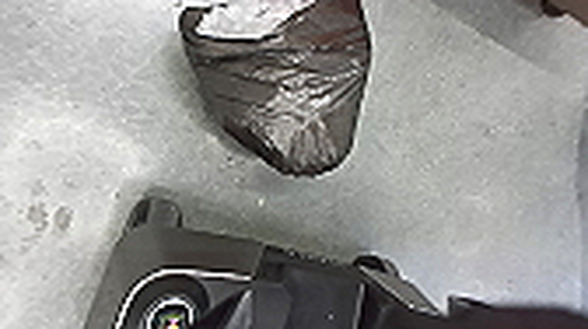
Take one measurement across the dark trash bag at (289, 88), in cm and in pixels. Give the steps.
True size ≈ 26.0 cm
Endpoints: (201, 93), (362, 85)
Apparent size = √((362 − 201)² + (93 − 85)²) = 161 px
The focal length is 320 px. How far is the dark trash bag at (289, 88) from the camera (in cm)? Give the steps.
Depth = focal length × true size ÷ apparent size = 320 × 26.0 ÷ 161 = 51.7 cm
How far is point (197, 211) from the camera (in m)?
0.673
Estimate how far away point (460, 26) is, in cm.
92.9
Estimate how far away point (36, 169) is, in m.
0.554
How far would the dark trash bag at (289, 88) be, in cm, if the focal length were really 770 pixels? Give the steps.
Depth = focal length × true size ÷ apparent size = 770 × 26.0 ÷ 161 = 124.3 cm
